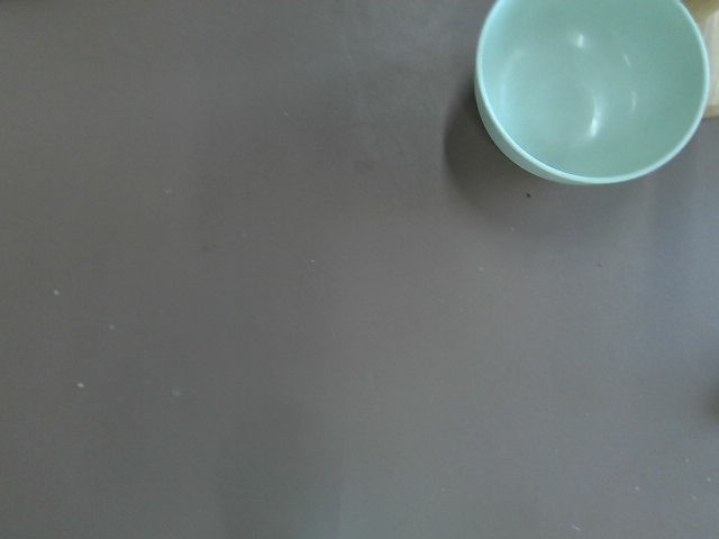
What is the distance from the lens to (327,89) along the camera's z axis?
1.106ft

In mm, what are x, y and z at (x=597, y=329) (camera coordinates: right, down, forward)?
(151, 40, 333)

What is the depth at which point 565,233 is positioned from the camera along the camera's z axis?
337 millimetres

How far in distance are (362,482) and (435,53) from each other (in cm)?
27.9

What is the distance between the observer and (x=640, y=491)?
1.072ft

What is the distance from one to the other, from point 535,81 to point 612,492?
26.6 centimetres

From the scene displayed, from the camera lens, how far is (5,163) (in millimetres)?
325

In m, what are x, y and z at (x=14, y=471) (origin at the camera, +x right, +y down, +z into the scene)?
(-0.210, 0.123, 0.312)

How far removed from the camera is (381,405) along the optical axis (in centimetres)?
32.4

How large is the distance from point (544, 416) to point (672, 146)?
0.174 meters

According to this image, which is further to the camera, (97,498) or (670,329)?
(670,329)

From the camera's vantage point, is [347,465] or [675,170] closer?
[347,465]

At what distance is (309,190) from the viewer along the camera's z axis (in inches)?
13.07

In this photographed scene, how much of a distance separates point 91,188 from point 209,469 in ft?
0.624

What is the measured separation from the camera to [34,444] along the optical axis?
0.314 metres

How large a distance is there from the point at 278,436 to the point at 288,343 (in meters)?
0.057

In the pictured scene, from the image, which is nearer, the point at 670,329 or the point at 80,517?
the point at 80,517

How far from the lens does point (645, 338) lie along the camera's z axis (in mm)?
334

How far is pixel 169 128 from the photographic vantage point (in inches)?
13.04

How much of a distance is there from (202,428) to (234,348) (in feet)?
0.170

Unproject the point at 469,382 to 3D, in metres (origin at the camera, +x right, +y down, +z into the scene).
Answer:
(0.068, 0.072, 0.327)
